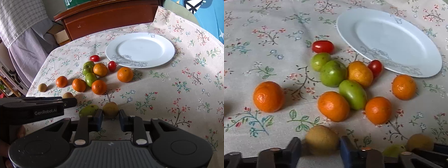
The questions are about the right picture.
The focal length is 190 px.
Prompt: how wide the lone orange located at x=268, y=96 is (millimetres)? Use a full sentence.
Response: For the lone orange located at x=268, y=96, the width is 32 mm.

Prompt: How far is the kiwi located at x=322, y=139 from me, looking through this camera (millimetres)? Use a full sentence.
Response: Seen from the camera, the kiwi located at x=322, y=139 lies at a depth of 156 mm.

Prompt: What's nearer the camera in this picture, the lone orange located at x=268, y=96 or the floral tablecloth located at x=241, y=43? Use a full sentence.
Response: Between the lone orange located at x=268, y=96 and the floral tablecloth located at x=241, y=43, the one more in the foreground is the lone orange.

